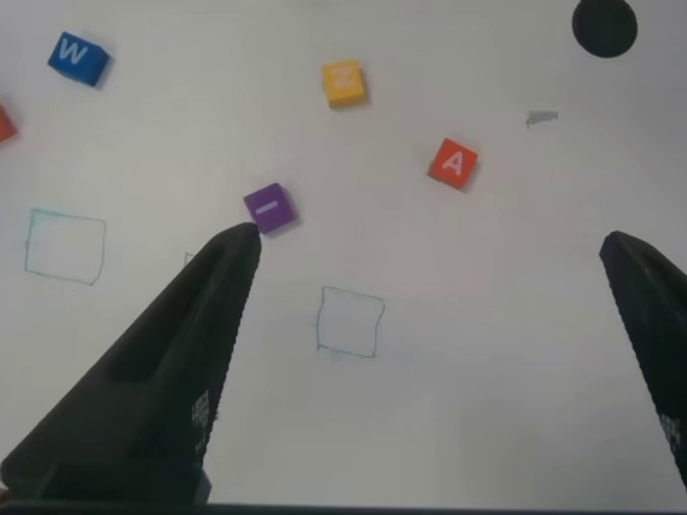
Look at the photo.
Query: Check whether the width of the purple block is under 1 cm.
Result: no
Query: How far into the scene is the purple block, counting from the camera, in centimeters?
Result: 35.7 cm or so.
